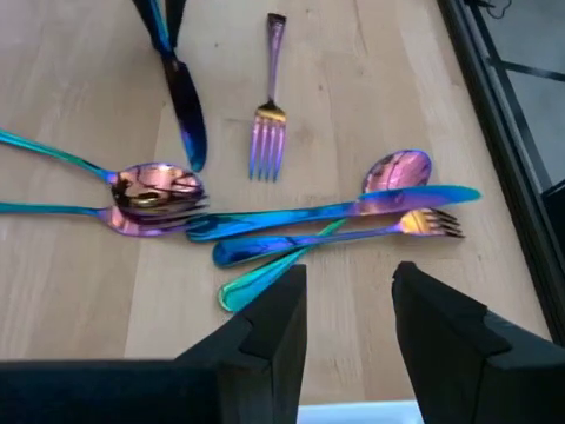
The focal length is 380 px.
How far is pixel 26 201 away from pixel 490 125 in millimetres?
384

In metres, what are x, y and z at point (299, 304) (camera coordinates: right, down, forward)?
(0.004, 0.020, 0.084)

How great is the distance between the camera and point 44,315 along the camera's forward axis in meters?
0.22

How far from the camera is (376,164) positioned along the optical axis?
30.1cm

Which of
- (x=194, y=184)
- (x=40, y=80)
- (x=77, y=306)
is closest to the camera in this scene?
(x=77, y=306)

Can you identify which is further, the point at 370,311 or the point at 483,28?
the point at 483,28

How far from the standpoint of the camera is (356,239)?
0.891ft

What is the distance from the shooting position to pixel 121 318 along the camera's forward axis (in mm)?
224

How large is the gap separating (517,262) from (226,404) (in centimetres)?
32.8

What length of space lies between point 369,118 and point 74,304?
0.874 feet

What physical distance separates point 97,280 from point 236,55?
222 millimetres

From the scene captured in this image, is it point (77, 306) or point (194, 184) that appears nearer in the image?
point (77, 306)

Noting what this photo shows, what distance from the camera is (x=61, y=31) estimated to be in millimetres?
316

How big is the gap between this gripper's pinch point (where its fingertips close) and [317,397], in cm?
14.6

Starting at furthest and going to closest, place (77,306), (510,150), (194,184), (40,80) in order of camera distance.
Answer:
(510,150), (40,80), (194,184), (77,306)

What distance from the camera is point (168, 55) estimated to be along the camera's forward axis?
327 mm

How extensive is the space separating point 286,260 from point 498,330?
19.6cm

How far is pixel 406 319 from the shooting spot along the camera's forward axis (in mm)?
86

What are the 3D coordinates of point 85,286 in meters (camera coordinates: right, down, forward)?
(-0.114, 0.043, 0.229)

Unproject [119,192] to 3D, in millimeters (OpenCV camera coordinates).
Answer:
(-102, -12, 248)

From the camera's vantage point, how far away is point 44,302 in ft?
0.72

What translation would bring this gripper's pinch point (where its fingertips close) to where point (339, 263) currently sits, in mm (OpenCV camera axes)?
(22, 17, 159)

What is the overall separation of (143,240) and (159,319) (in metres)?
0.05

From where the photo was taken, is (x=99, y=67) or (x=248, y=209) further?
(x=99, y=67)

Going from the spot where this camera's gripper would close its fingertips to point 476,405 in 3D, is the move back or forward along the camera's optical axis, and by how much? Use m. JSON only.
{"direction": "back", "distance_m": 0.051}

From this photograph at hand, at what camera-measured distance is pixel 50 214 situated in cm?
24.5

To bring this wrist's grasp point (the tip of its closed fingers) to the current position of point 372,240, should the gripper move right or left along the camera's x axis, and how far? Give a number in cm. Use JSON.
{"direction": "right", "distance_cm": 4.9}
